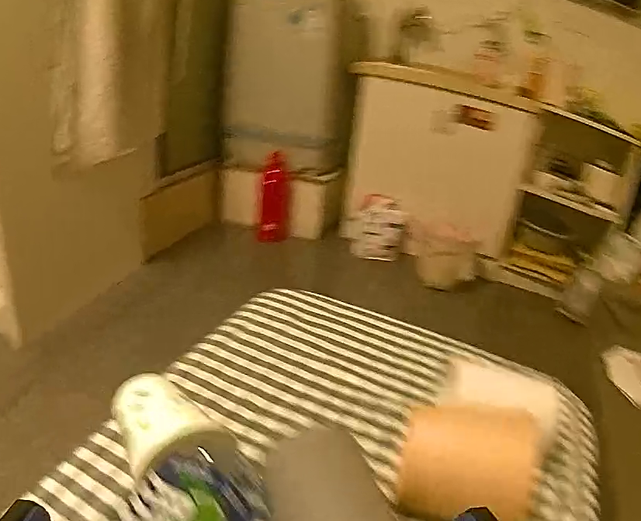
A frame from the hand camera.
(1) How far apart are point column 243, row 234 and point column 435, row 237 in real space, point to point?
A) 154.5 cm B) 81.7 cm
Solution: B
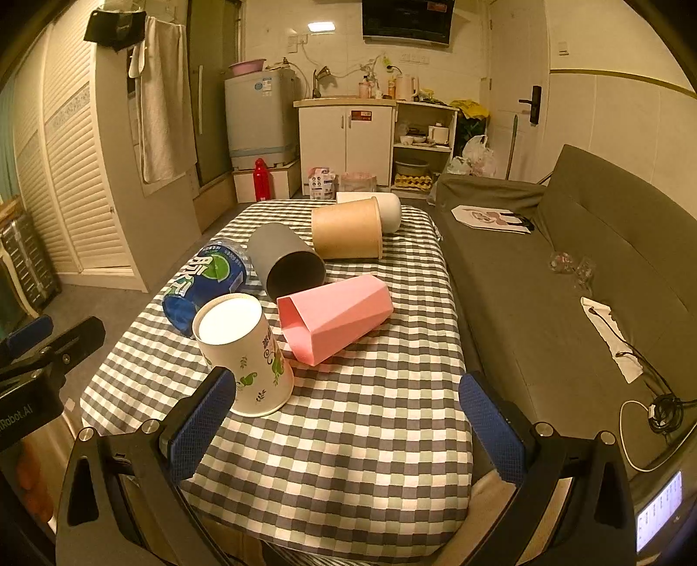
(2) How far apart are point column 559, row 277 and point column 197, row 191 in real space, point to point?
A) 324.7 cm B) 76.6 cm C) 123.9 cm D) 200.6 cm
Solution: D
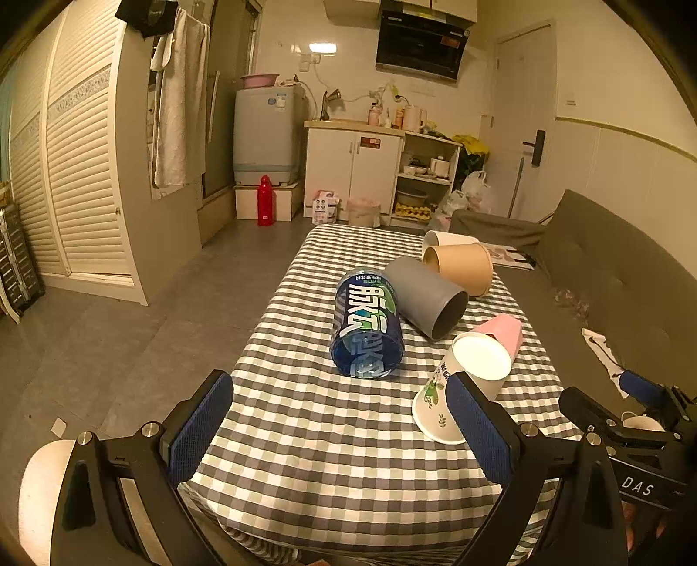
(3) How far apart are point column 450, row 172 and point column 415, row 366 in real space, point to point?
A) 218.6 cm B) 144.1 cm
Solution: A
